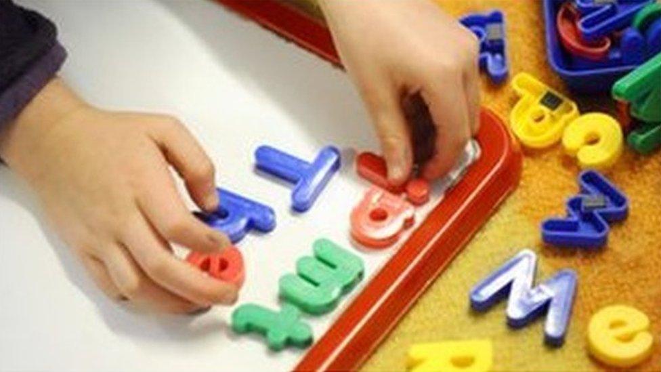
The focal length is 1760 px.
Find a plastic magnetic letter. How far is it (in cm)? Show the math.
Position in the image: (528, 295)
Opposite edges: (483, 279), (570, 310)
Size in pixels = sqrt((570 - 483)^2 + (310 - 279)^2) = 92 px
Real size ≈ 3.7 cm
Depth = focal length * real size / size in pixels = 1760 * 3.7 / 92 = 70.8 cm
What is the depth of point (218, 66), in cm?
81.2
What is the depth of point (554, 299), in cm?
70.1
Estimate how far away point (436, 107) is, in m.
0.716
